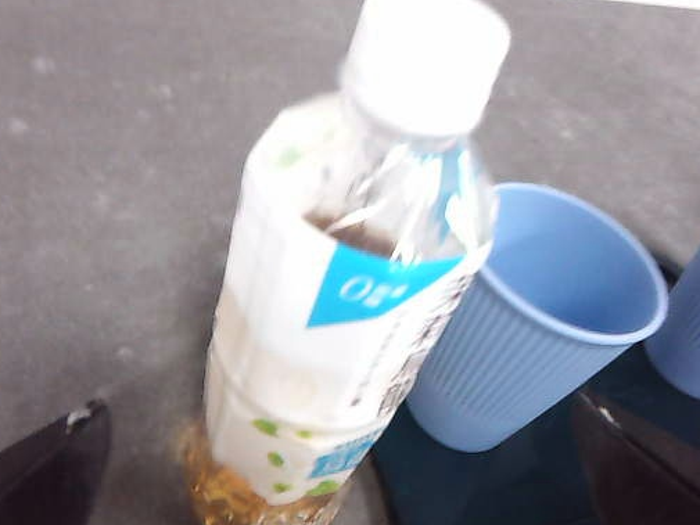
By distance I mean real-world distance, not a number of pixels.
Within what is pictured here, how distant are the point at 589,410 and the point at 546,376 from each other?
0.136 meters

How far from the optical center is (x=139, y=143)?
0.402 m

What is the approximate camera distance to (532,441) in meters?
0.317

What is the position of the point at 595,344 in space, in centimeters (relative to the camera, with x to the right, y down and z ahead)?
(8.6, 2.9, 22.3)

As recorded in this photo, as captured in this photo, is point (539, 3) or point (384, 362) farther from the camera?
point (539, 3)

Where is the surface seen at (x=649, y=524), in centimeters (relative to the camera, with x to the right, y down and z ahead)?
(4.5, 4.0, 9.6)

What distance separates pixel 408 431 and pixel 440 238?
18.6cm

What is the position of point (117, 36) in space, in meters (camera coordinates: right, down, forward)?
(-0.176, -0.171, 0.477)

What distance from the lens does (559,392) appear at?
256 mm

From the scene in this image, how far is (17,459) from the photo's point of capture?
9.5 centimetres

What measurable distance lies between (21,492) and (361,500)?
20.5cm

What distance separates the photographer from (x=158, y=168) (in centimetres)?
39.0

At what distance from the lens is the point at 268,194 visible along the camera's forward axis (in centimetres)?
13.6

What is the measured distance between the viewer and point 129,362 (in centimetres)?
29.4

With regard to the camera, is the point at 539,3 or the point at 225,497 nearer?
the point at 225,497

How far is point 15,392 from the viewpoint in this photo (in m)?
0.270

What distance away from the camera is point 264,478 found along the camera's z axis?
20.1 cm

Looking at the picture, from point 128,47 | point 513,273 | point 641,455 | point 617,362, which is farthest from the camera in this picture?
point 128,47

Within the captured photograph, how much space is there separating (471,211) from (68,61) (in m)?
0.393

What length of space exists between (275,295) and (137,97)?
1.104 ft

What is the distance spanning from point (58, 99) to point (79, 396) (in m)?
0.224

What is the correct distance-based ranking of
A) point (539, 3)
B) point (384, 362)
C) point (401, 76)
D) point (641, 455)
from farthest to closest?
1. point (539, 3)
2. point (384, 362)
3. point (401, 76)
4. point (641, 455)

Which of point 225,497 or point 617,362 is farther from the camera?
point 617,362
